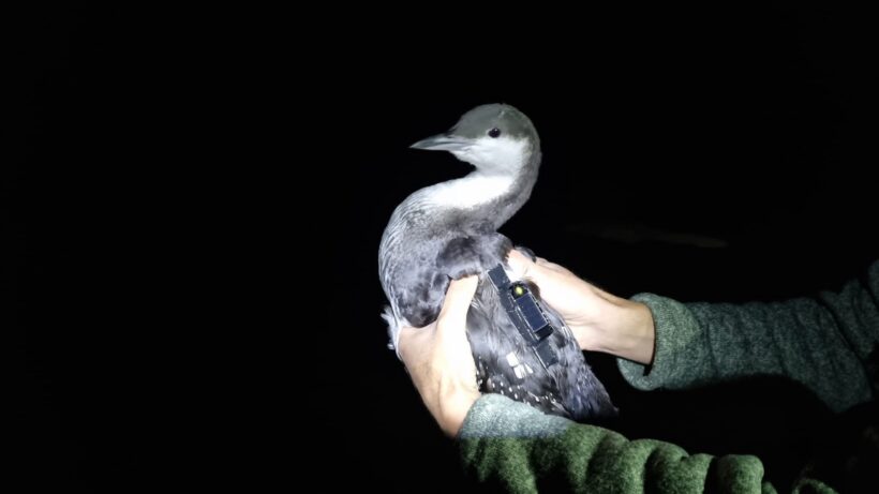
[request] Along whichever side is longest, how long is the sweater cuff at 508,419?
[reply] I'd guess 10 cm.
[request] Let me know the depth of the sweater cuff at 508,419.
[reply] About 50 cm.
